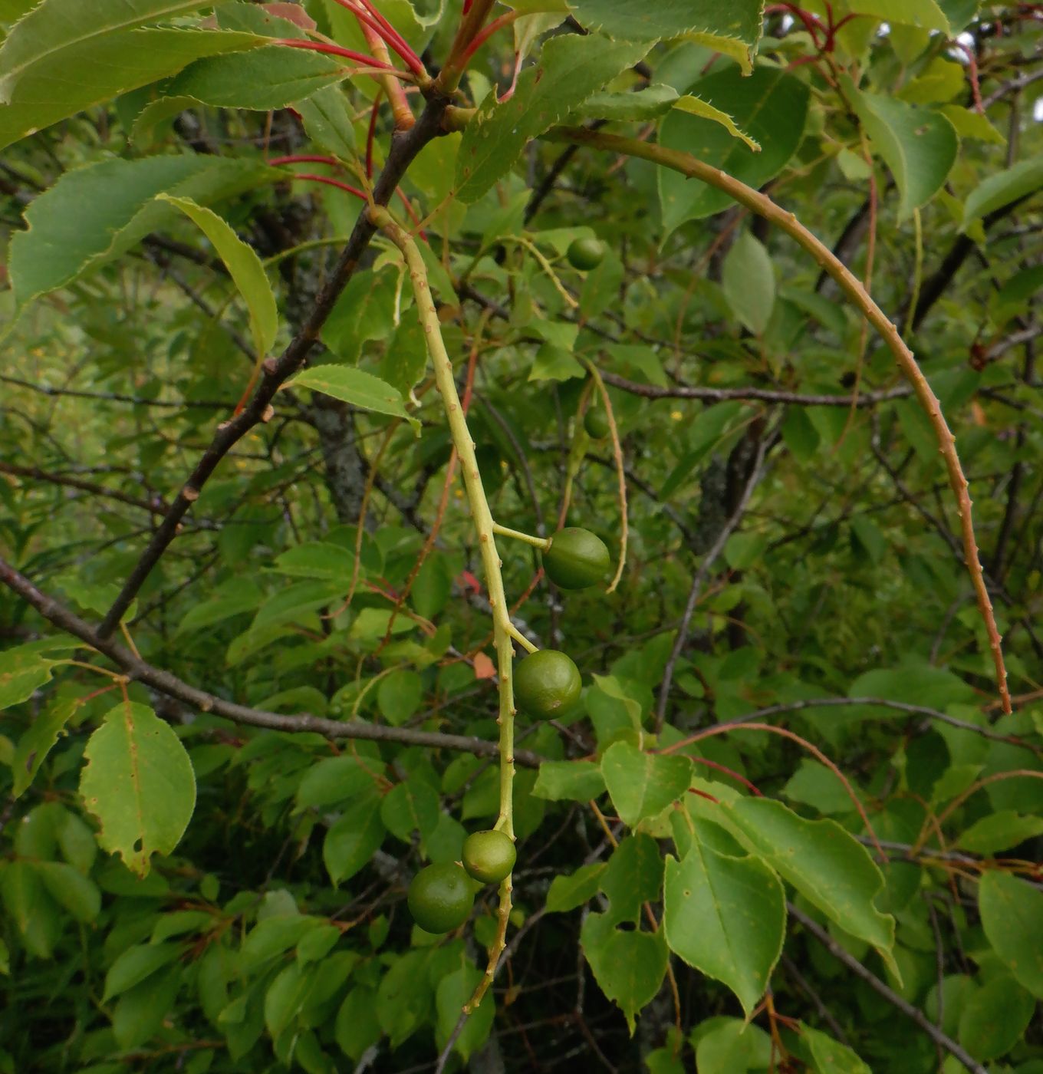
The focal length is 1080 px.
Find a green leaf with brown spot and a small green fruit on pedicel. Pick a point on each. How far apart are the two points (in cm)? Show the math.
Green leaf with brown spot: pixel (137, 785), depth ≈ 17.6 cm
Small green fruit on pedicel: pixel (547, 684), depth ≈ 13.4 cm
Difference in the image plane ≈ 7.0 cm
Depth difference = 17.6 − 13.4 = 4.2 cm
Distance = √(difference in the image plane² + depth difference²) = √(7.0² + 4.2²) = 8.2 cm
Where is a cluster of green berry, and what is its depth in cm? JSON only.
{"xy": [536, 700], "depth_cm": 13.3}
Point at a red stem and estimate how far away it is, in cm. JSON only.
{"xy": [333, 51], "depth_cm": 13.3}
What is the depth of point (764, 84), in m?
0.209
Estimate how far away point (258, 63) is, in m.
0.132
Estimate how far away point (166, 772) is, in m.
0.178
